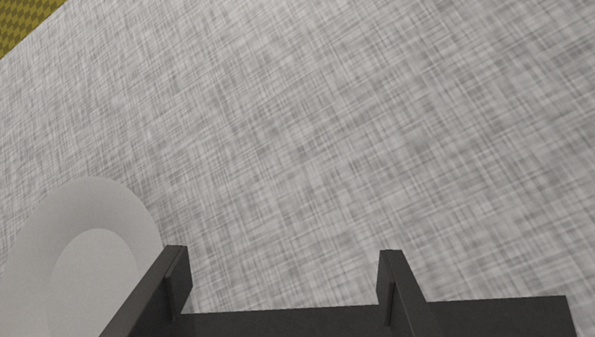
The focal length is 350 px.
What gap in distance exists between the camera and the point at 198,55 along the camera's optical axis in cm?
25.4

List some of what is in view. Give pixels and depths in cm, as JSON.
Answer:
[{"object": "plate", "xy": [76, 260], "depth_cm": 25.6}]

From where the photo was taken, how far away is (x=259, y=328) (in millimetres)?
194

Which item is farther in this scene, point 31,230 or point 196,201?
point 31,230

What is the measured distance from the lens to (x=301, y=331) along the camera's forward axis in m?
0.18

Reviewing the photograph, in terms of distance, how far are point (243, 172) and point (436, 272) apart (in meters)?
0.12

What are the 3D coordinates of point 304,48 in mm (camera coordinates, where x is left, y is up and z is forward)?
(-5, 76, 219)

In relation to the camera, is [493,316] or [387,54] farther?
[387,54]

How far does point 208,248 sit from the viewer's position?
219mm

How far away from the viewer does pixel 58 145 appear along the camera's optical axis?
299 mm

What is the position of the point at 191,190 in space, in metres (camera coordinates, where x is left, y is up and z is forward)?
(0.071, -0.015, 0.233)

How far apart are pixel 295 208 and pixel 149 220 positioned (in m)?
0.09

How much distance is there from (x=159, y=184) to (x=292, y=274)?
0.12 m

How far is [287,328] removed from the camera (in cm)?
18.8

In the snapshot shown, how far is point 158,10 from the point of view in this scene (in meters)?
0.28

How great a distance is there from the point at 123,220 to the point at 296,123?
0.14 metres

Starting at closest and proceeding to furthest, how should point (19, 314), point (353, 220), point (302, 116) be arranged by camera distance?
1. point (353, 220)
2. point (302, 116)
3. point (19, 314)

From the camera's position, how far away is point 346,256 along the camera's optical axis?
0.18 meters
